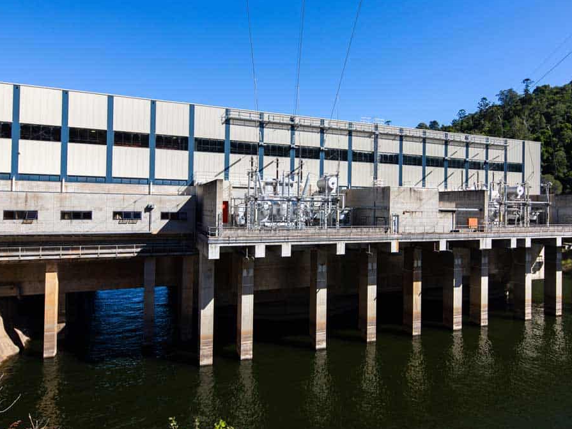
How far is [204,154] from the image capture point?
36.5 meters

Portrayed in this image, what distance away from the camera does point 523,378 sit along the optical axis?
24.7 meters

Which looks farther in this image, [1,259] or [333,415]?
[1,259]

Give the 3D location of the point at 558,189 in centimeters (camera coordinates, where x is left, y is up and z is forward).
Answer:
(-4658, 429, 7271)

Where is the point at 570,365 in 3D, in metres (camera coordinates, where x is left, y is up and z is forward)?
(-17.60, -9.31, 26.62)

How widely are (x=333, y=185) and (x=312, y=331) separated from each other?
458 inches

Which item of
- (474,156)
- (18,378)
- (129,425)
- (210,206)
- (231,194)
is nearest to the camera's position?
(129,425)

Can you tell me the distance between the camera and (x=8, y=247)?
2709 centimetres

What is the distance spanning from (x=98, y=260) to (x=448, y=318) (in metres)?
26.3

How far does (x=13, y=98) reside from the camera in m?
30.8

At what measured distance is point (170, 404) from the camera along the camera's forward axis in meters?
21.3

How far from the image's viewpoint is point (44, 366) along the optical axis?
25.1 meters

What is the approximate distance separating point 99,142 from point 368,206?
2156cm

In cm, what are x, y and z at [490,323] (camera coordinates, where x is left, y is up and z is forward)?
(-1682, -896, 3539)

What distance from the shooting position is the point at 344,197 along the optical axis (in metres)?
37.5

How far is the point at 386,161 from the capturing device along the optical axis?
43898 millimetres

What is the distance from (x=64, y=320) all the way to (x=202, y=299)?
11.4m

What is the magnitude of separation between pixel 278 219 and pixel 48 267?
15.4m

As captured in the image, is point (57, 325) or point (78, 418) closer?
point (78, 418)

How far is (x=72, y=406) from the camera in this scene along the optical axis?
2078 centimetres

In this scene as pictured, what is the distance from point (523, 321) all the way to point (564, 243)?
9.90 m

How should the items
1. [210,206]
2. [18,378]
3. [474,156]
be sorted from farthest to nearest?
[474,156]
[210,206]
[18,378]

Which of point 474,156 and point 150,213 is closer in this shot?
point 150,213
